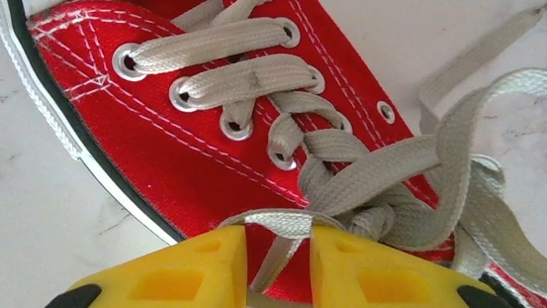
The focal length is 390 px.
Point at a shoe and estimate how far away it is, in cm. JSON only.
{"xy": [175, 51], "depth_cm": 9.9}
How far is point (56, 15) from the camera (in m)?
0.095
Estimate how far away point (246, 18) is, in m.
0.105
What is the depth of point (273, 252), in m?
0.095
